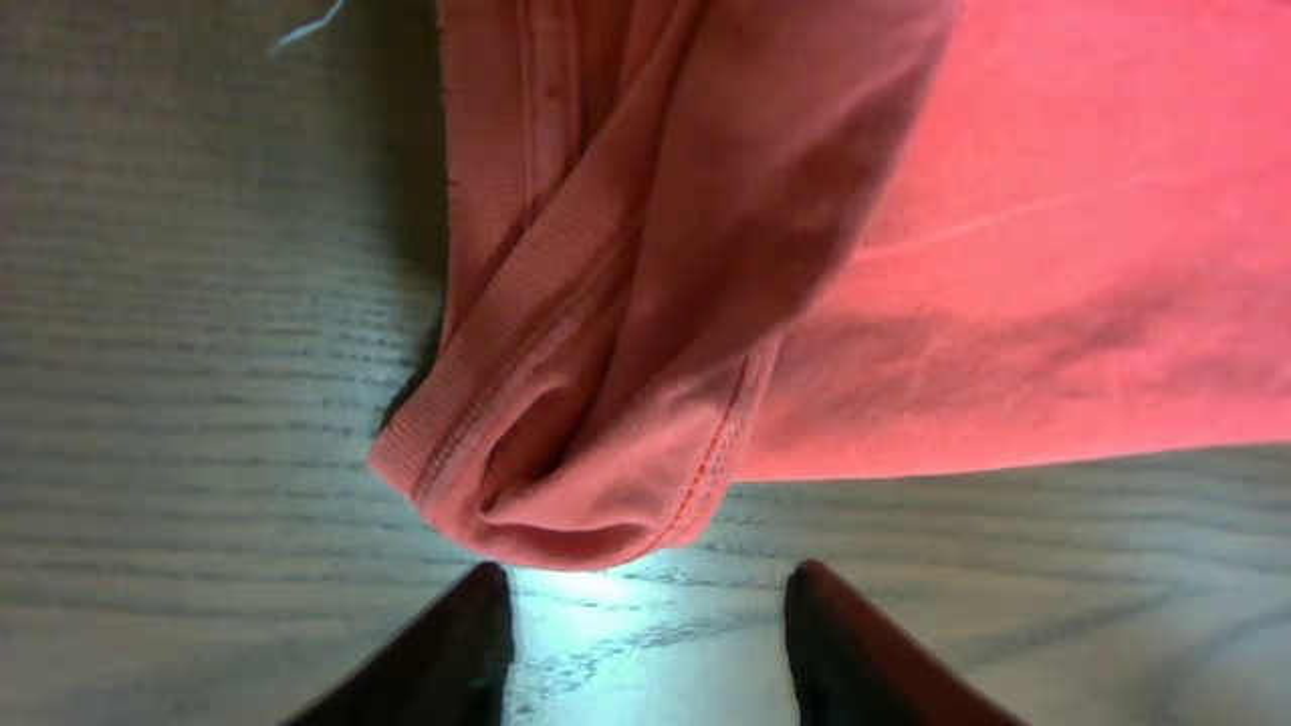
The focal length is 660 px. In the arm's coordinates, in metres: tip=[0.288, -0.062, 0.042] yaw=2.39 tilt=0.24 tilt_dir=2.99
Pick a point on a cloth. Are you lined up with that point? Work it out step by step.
Cloth: pixel (989, 301)
Spot straight below the gripper: (613, 489)
Offset right in the image ~ 0.091 m
Offset up in the image ~ 0.029 m
Image right, in the arm's axes = (cos(yaw), sin(yaw)) = (cos(2.39), sin(2.39)) = (-0.731, 0.683)
Image up, in the arm's axes = (-sin(yaw), cos(yaw)) = (-0.683, -0.731)
Move = offset right * image right + offset up * image up = 0.091 * (-0.731, 0.683) + 0.029 * (-0.683, -0.731) = (-0.086, 0.041) m
Goal = tip + move = (0.288, -0.062) + (-0.086, 0.041) = (0.202, -0.021) m
Distance to move = sqrt((-0.086)**2 + 0.041**2) = 0.095 m
Lined up (within 0.02 m)? 0.095 >= 0.02, so no
